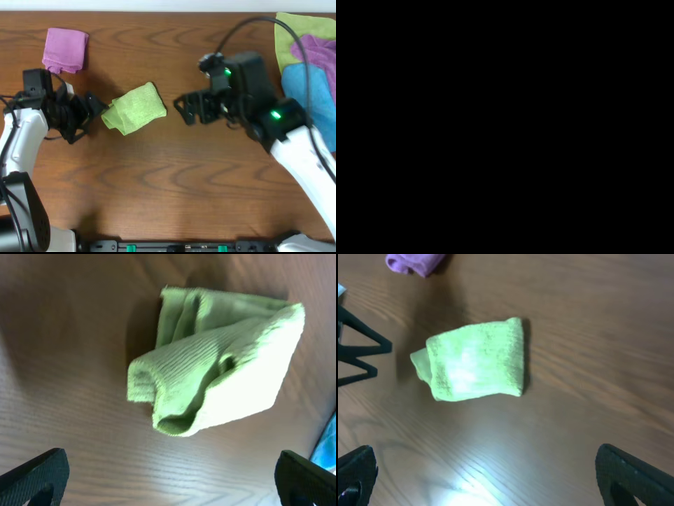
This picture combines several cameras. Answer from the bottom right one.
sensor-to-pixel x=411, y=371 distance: 401 mm.
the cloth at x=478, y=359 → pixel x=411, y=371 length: 156 mm.
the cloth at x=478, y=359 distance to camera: 324 mm.
